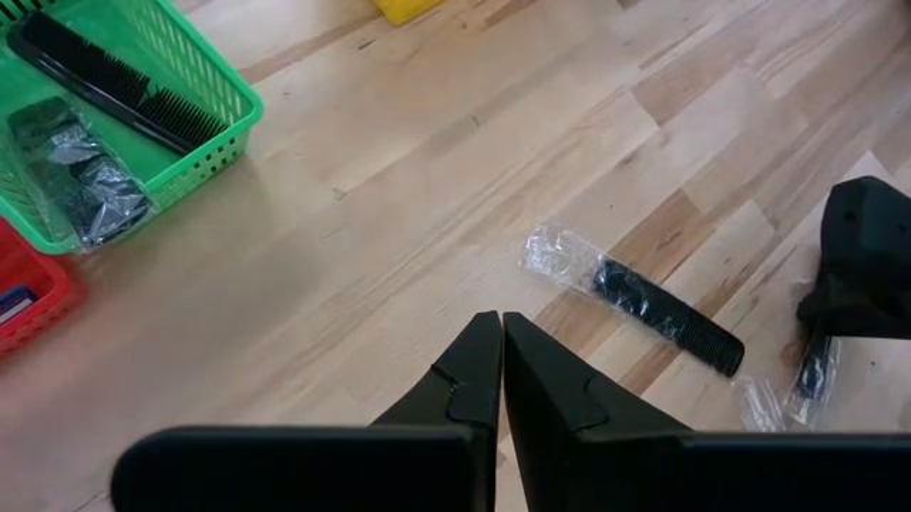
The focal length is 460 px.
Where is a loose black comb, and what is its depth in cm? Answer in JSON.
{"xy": [106, 78], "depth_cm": 25.4}
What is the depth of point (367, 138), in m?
0.296
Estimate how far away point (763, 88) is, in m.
0.394
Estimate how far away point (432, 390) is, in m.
0.069
